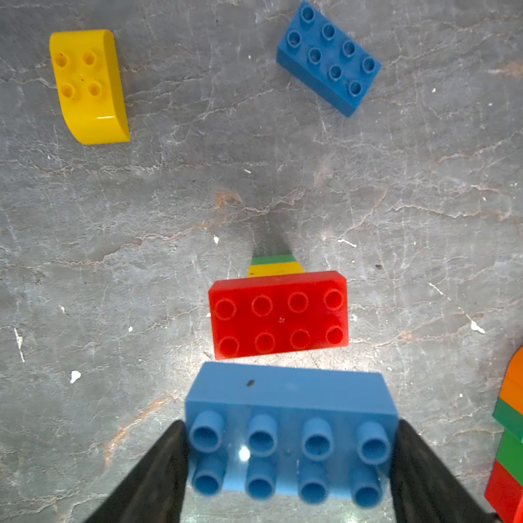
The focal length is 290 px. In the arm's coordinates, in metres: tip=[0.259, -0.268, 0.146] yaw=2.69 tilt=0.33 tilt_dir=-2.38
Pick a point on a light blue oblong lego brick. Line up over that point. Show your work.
Light blue oblong lego brick: pixel (290, 435)
Where the gripper would land: (289, 430)
Error right in the picture ≈ -0.001 m
Error up in the picture ≈ 0.006 m
Picture right, in the arm's axes = (cos(yaw), sin(yaw)) = (cos(2.69), sin(2.69)) = (-0.900, 0.436)
Picture up, in the arm's axes = (-sin(yaw), cos(yaw)) = (-0.436, -0.900)
Move = error right * picture right + error up * picture up = -0.001 * (-0.900, 0.436) + 0.006 * (-0.436, -0.900) = (-0.002, -0.006) m
Goal = tip + move = (0.259, -0.268) + (-0.002, -0.006) = (0.257, -0.274) m
Length of the move = sqrt((-0.002)^2 + (-0.006)^2) = 0.006 m
Lined up to begin with (within 0.02 m)? 0.006 < 0.02, so yes
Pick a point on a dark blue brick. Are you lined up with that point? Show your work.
Dark blue brick: pixel (328, 56)
Where the gripper would land: (289, 430)
Error right in the picture ≈ 0.040 m
Error up in the picture ≈ 0.162 m
Picture right, in the arm's axes = (cos(yaw), sin(yaw)) = (cos(2.69), sin(2.69)) = (-0.900, 0.436)
Picture up, in the arm's axes = (-sin(yaw), cos(yaw)) = (-0.436, -0.900)
Move = error right * picture right + error up * picture up = 0.040 * (-0.900, 0.436) + 0.162 * (-0.436, -0.900) = (-0.107, -0.128) m
Goal = tip + move = (0.259, -0.268) + (-0.107, -0.128) = (0.152, -0.396) m
Length of the move = sqrt((-0.107)^2 + (-0.128)^2) = 0.167 m
Lined up (within 0.02 m)? 0.167 >= 0.02, so no
